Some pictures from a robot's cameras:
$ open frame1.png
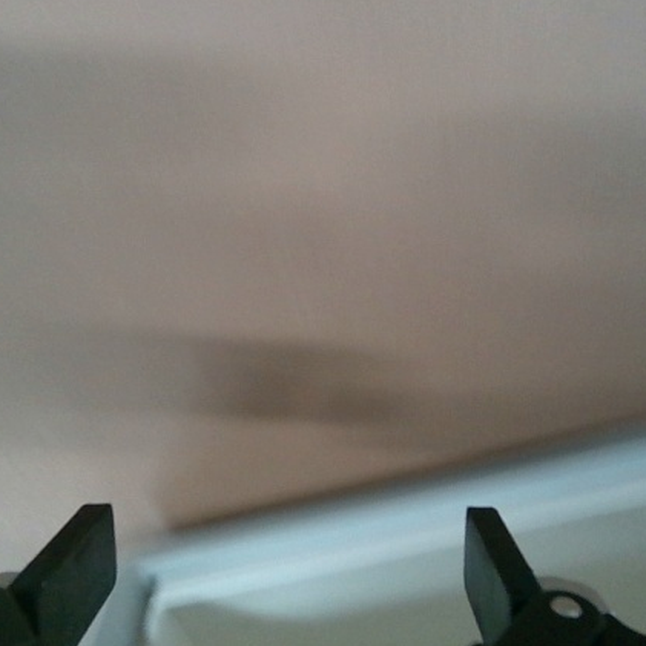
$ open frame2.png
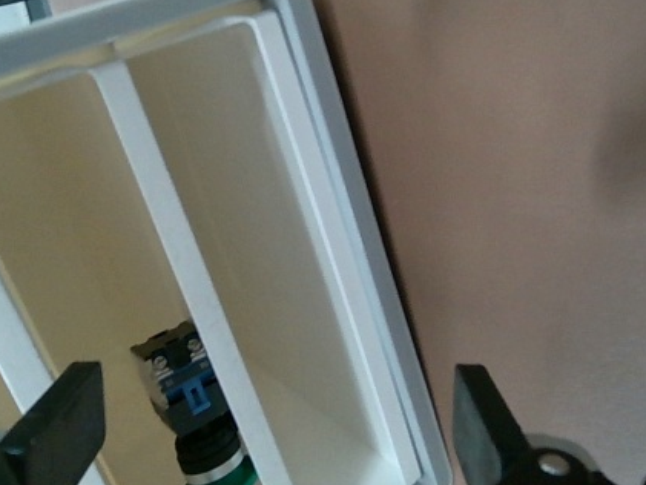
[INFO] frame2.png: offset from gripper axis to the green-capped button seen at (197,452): 4.6 cm to the left, 8.0 cm down
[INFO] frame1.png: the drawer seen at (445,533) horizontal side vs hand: right
